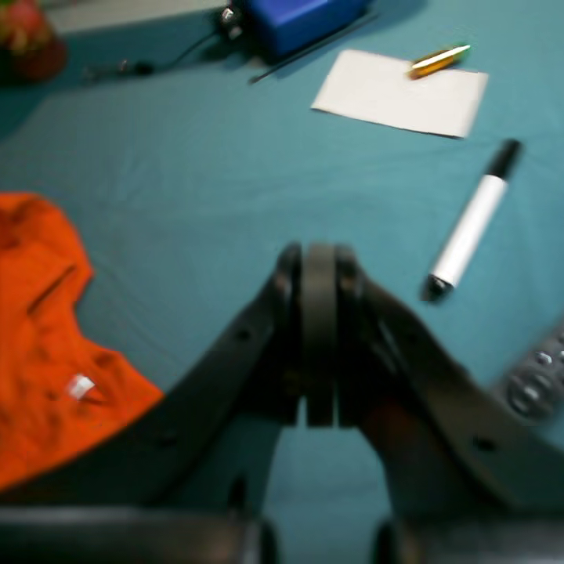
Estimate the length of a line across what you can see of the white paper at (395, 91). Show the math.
Actual size ≈ 14.0 cm
Edge pixels: (326, 79), (477, 107)
Size in pixels = √((477 − 326)² + (107 − 79)²) = 154 px
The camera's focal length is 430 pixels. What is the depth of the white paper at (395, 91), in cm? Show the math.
Depth = focal length × actual size ÷ size in pixels = 430 × 14.0 ÷ 154 = 39.1 cm
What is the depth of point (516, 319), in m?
0.295
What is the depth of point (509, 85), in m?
0.385
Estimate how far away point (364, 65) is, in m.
0.407
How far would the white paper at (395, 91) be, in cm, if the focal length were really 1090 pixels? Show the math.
Depth = focal length × actual size ÷ size in pixels = 1090 × 14.0 ÷ 154 = 99.1 cm
